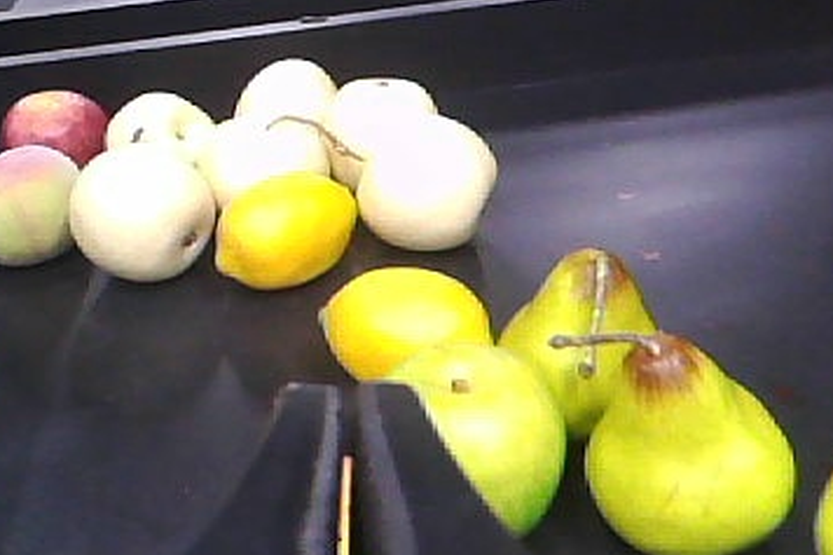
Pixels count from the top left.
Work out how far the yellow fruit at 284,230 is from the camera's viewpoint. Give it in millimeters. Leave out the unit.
656
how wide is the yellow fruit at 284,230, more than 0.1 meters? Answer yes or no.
No.
